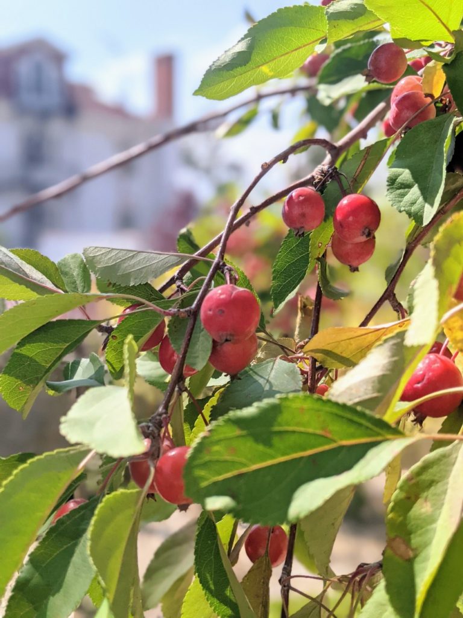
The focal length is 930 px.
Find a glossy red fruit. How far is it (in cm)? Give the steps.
Pixel: (230, 313)
Opposite edges: (201, 310), (260, 316)
Apparent span = sqrt((260 - 201)^2 + (316 - 310)^2) = 59 px
Real span: about 2.0 cm
Distance from the camera = focal length * real span / apparent span = 930 * 2.0 / 59 = 31.5 cm
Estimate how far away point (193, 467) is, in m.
0.289
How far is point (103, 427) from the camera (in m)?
0.280
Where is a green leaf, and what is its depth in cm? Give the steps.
Pixel: (286, 458)
Opposite edges: (185, 478), (412, 439)
Apparent span = sqrt((412 - 185)^2 + (478 - 439)^2) = 230 px
Real span: about 7.1 cm
Distance from the camera = focal length * real span / apparent span = 930 * 7.1 / 230 = 28.7 cm
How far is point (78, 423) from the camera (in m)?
0.285
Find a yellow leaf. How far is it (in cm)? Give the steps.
Pixel: (349, 343)
Opposite edges: (307, 355), (409, 323)
Apparent span = sqrt((409 - 307)^2 + (355 - 323)^2) = 107 px
Real span: about 4.1 cm
Distance from the camera = focal length * real span / apparent span = 930 * 4.1 / 107 = 35.6 cm
